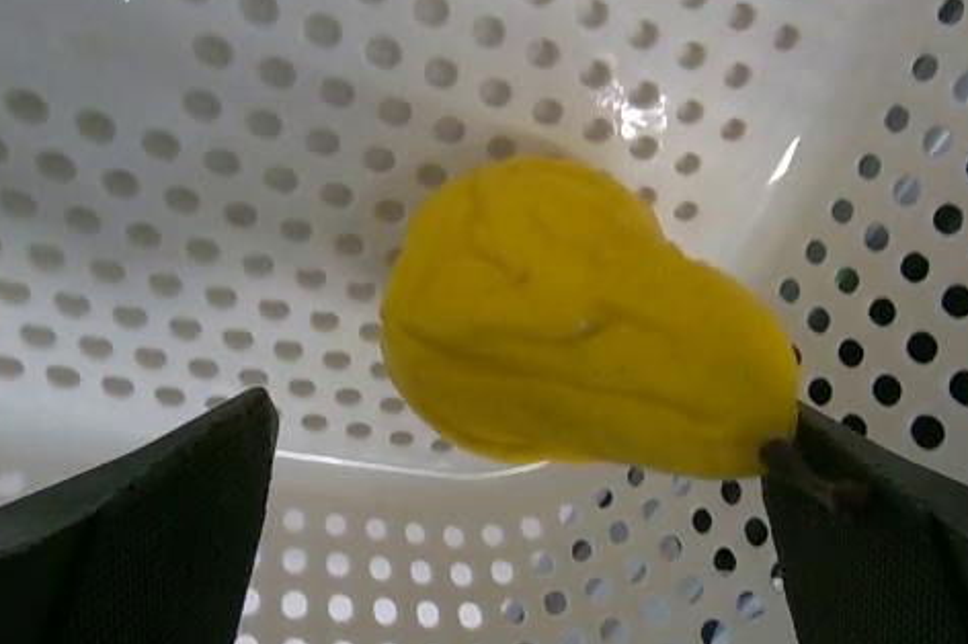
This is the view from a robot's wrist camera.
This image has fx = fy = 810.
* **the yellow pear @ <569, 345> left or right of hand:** right
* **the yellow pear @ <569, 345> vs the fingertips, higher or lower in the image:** higher
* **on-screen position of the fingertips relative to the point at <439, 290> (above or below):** below
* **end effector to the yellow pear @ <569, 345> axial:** 6 mm
